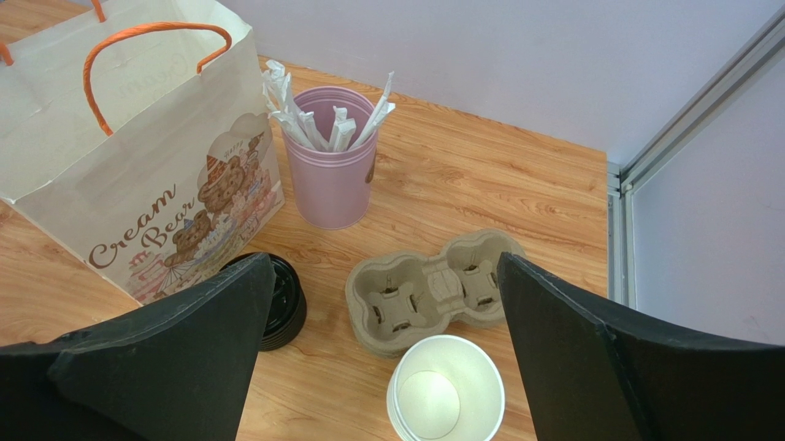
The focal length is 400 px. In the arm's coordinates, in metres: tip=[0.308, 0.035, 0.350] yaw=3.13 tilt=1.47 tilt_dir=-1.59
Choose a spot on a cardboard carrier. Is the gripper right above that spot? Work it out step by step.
Cardboard carrier: at (424, 294)
Going straight down, the gripper lands at: (351, 404)
Gap right in the picture ≈ 0.074 m
Gap up in the picture ≈ 0.106 m
Picture right, in the arm's axes = (cos(yaw), sin(yaw)) = (cos(3.13), sin(3.13)) = (-1.000, 0.012)
Picture up, in the arm's axes = (-sin(yaw), cos(yaw)) = (-0.012, -1.000)
Move = gap right * picture right + gap up * picture up = 0.074 * (-1.000, 0.012) + 0.106 * (-0.012, -1.000) = (-0.075, -0.105) m
New position = tip + move = (0.308, 0.035) + (-0.075, -0.105) = (0.233, -0.070) m
Length of the move = sqrt((-0.075)^2 + (-0.105)^2) = 0.129 m
Lined up (within 0.02 m)? 0.129 >= 0.02, so no
